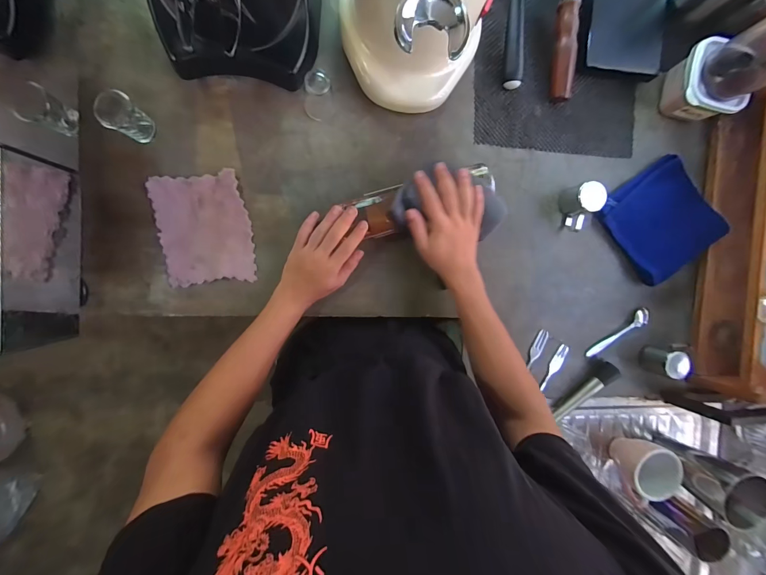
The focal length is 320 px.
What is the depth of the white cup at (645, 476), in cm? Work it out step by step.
Edge pixels: (609, 458), (679, 458)
True span: about 12.2 cm
Apparent span = 679 - 609 = 70 px
Distance = focal length * true span / apparent span = 320 * 12.2 / 70 = 55.8 cm
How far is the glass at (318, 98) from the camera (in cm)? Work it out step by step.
Edge pixels: (318, 68), (318, 121)
True span: about 7.6 cm
Apparent span = 121 - 68 = 53 px
Distance = focal length * true span / apparent span = 320 * 7.6 / 53 = 45.9 cm
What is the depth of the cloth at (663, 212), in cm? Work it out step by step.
Edge pixels: (618, 247), (698, 190)
True span: about 17.0 cm
Apparent span = sqrt((698 - 618)^2 + (247 - 190)^2) = 98 px
Distance = focal length * true span / apparent span = 320 * 17.0 / 98 = 55.5 cm
